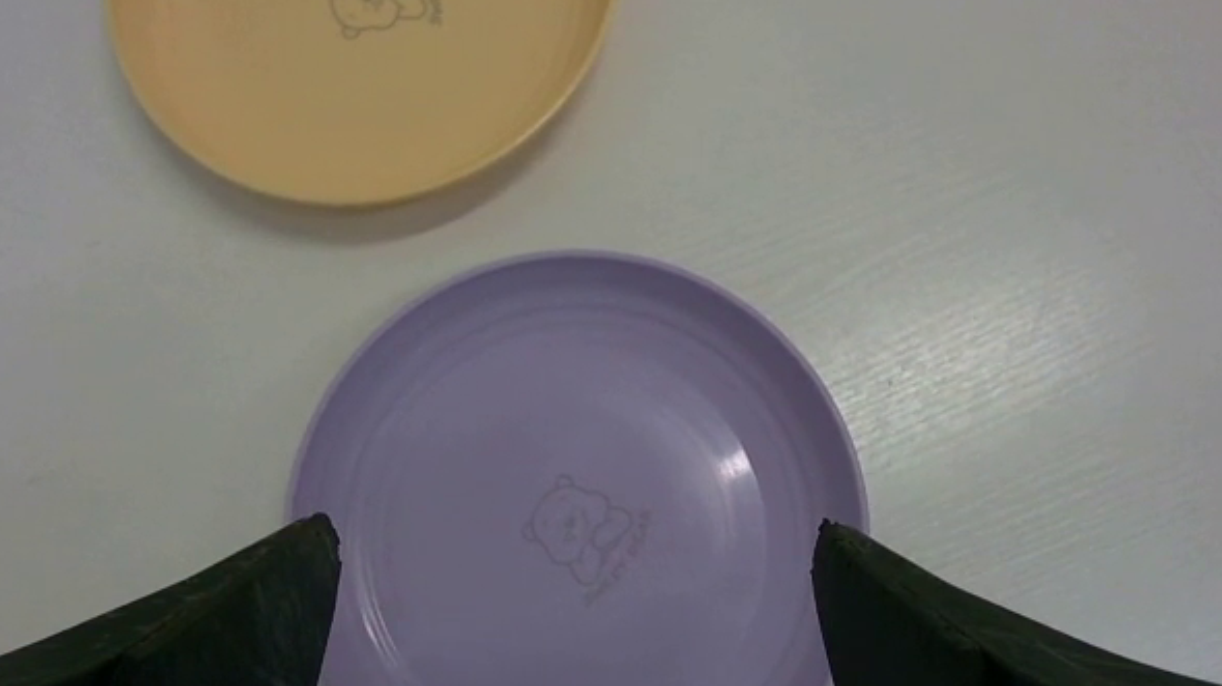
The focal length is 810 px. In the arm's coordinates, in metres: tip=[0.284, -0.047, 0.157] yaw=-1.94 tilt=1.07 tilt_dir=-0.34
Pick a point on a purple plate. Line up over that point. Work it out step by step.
Purple plate: at (578, 465)
Where the gripper would land: (619, 573)
Error right in the image ≈ -0.015 m
Error up in the image ≈ 0.038 m
Image right, in the arm's axes = (cos(yaw), sin(yaw)) = (cos(-1.94), sin(-1.94)) = (-0.361, -0.933)
Image up, in the arm's axes = (-sin(yaw), cos(yaw)) = (0.933, -0.361)
Move = error right · image right + error up · image up = -0.015 · (-0.361, -0.933) + 0.038 · (0.933, -0.361) = (0.041, 0.000) m
Goal = tip + move = (0.284, -0.047) + (0.041, 0.000) = (0.325, -0.047) m
Length of the move = √(0.041² + 0.000²) = 0.041 m
Lined up to begin with (within 0.02 m)? 0.041 ≥ 0.02, so no
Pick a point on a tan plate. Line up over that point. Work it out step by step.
Tan plate: at (322, 71)
Where the gripper would land: (619, 573)
Error right in the image ≈ -0.117 m
Error up in the image ≈ 0.196 m
Image right, in the arm's axes = (cos(yaw), sin(yaw)) = (cos(-1.94), sin(-1.94)) = (-0.361, -0.933)
Image up, in the arm's axes = (-sin(yaw), cos(yaw)) = (0.933, -0.361)
Move = error right · image right + error up · image up = -0.117 · (-0.361, -0.933) + 0.196 · (0.933, -0.361) = (0.225, 0.038) m
Goal = tip + move = (0.284, -0.047) + (0.225, 0.038) = (0.509, -0.009) m
Length of the move = √(0.225² + 0.038²) = 0.228 m
Lined up to begin with (within 0.02 m)? 0.228 ≥ 0.02, so no
